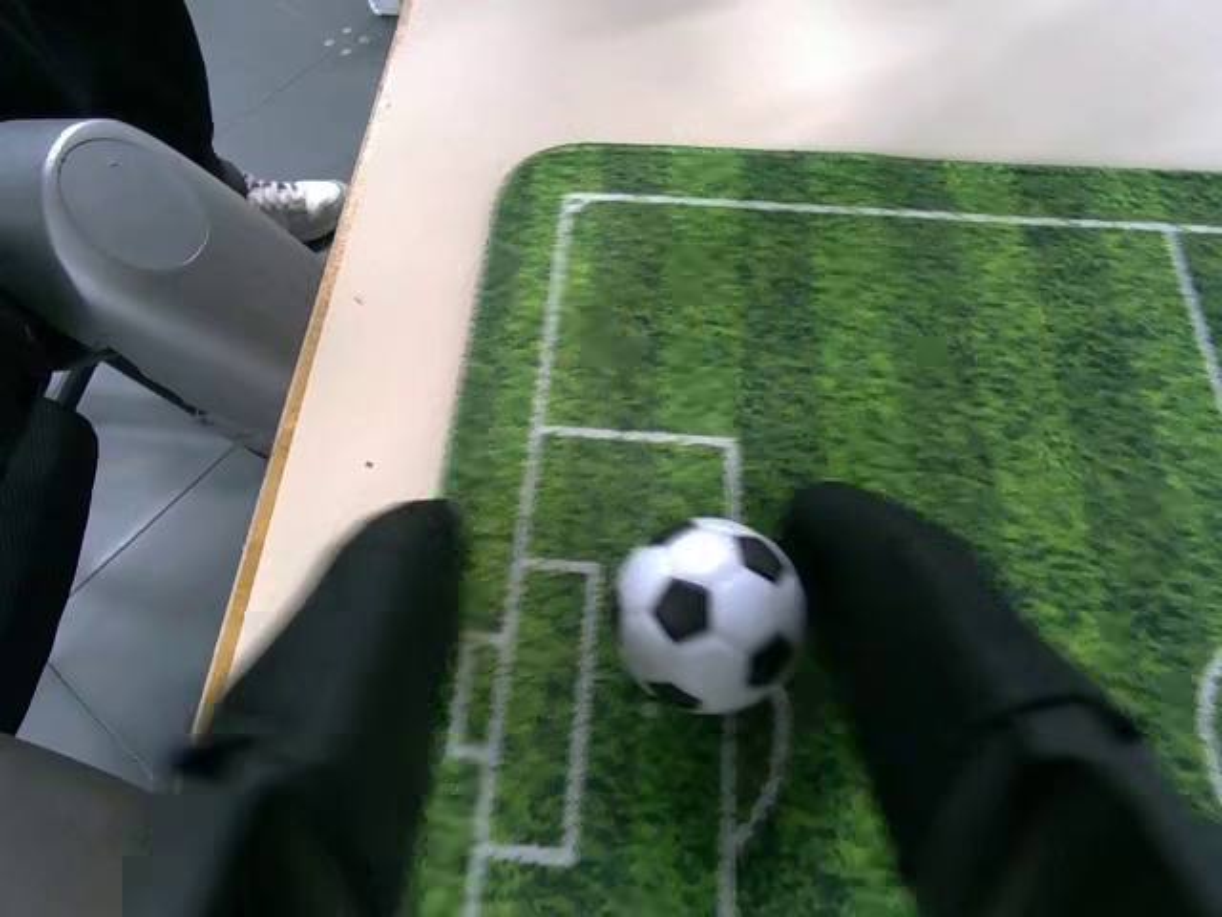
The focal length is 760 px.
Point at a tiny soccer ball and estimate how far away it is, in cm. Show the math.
Position in the image: (711, 602)
Endpoints: (710, 518), (710, 713)
Size in the image = 713 − 518 = 195 px
True size ≈ 2.2 cm
Depth = focal length × true size ÷ size in the image = 760 × 2.2 ÷ 195 = 8.6 cm
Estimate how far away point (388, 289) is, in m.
0.131
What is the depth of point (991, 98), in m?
0.149
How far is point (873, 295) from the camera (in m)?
0.127
